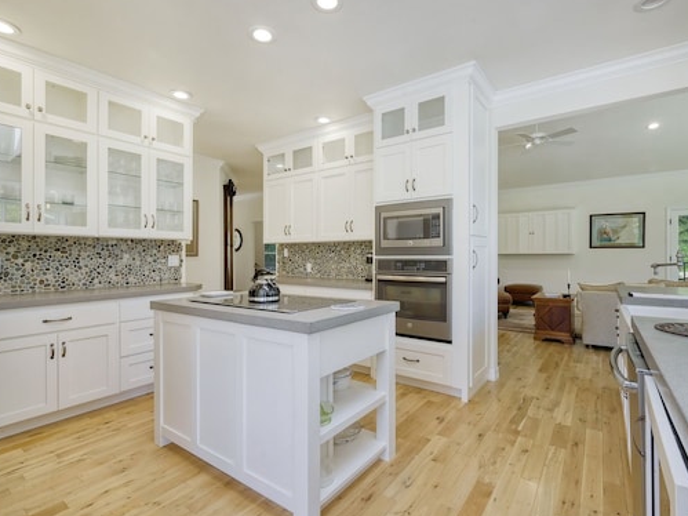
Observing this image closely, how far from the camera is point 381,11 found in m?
2.02

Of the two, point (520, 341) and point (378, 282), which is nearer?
point (378, 282)

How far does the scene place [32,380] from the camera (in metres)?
2.33

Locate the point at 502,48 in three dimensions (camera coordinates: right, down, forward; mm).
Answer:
(1106, -1450, 2384)

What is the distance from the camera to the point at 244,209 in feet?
26.5

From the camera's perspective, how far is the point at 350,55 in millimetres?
2502

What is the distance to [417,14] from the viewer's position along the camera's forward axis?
2.04 m

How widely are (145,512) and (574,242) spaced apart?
7.82m

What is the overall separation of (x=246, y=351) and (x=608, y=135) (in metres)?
5.63

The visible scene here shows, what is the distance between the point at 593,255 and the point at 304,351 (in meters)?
7.48

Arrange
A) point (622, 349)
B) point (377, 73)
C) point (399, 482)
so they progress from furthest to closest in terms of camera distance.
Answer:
point (377, 73) → point (399, 482) → point (622, 349)

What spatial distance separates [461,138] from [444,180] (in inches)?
13.3

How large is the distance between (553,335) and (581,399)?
6.41 ft

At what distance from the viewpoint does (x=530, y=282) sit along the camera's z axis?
762 centimetres

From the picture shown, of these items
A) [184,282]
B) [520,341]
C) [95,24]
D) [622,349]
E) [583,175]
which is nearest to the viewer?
[622,349]

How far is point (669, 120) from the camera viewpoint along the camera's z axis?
4221 mm

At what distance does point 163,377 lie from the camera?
210cm

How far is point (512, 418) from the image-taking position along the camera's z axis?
246cm

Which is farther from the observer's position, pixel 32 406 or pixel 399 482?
pixel 32 406

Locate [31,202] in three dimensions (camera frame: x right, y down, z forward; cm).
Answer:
(-219, -39, 253)

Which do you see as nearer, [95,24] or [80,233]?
[95,24]

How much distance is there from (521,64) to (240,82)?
7.27 feet

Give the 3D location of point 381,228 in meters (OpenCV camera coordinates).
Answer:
(0.35, -0.27, 3.20)
